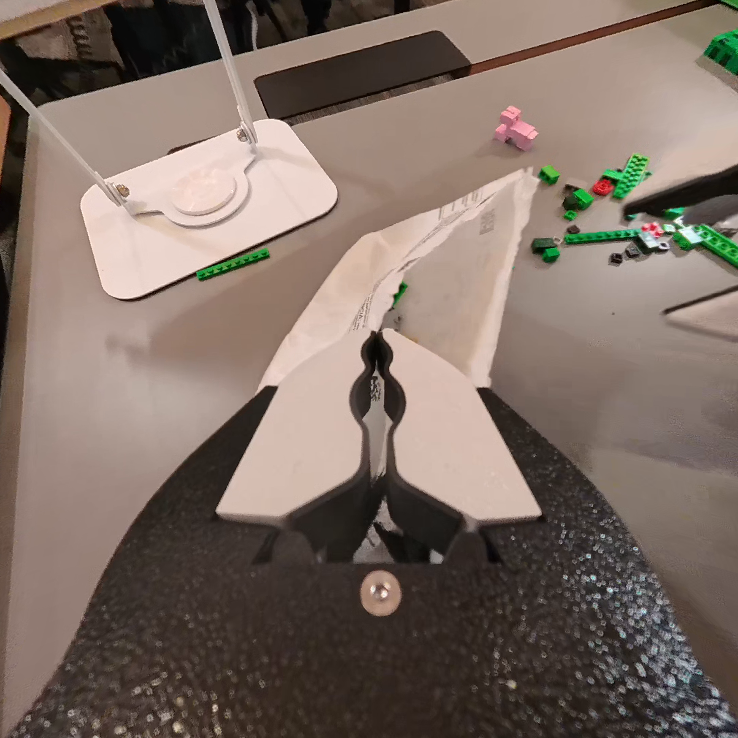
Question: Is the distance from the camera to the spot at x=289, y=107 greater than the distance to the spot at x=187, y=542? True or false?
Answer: true

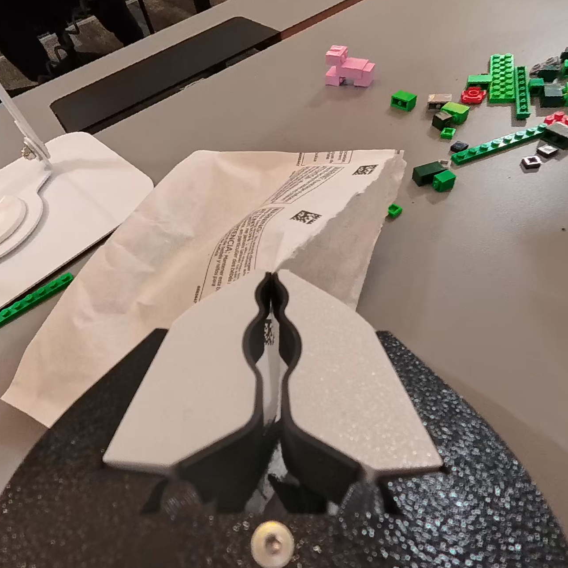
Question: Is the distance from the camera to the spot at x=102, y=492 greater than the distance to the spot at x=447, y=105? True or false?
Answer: false

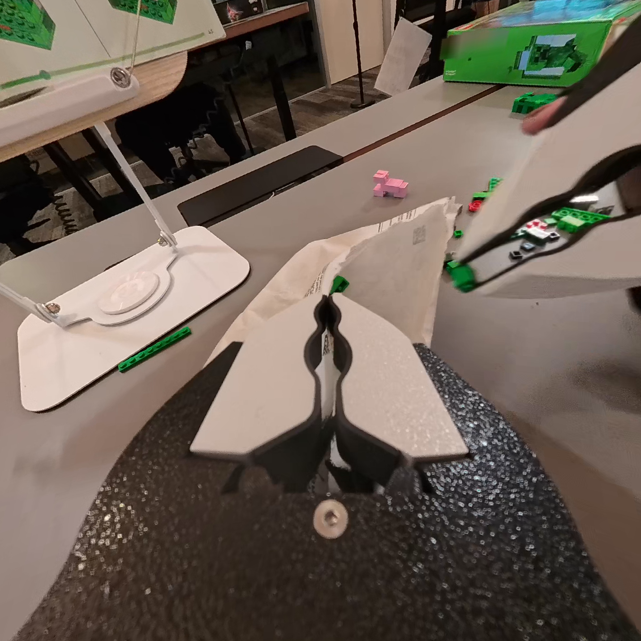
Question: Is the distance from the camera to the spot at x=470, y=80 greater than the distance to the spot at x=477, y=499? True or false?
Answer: true

